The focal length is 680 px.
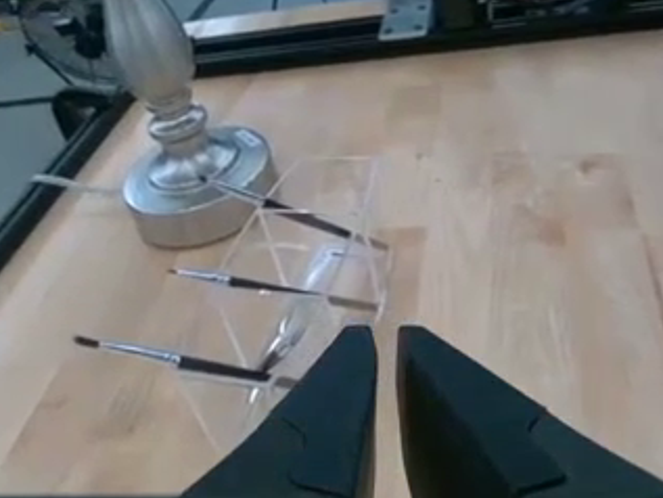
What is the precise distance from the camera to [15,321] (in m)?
0.499

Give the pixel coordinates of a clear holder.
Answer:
[308,275]

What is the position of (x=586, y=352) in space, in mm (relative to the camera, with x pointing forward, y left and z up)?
(381, -141, -57)

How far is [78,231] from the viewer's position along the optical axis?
576mm

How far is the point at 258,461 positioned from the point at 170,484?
33.2cm

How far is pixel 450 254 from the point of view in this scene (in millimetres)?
466

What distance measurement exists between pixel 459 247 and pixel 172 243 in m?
0.220

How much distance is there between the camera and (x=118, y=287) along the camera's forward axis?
50.6 cm

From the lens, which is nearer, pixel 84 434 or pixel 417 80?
pixel 84 434

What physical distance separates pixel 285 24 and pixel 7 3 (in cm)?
425.0

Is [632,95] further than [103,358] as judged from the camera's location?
Yes

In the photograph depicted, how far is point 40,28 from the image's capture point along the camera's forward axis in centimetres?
275.6

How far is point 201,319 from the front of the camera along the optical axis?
0.463 metres

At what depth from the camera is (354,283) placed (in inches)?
18.07

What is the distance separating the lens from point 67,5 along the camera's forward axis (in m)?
2.818

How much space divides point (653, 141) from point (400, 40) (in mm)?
288

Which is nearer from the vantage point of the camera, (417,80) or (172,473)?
(172,473)

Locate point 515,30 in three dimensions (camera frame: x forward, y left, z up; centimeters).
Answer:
(67.9, -18.4, 22.0)
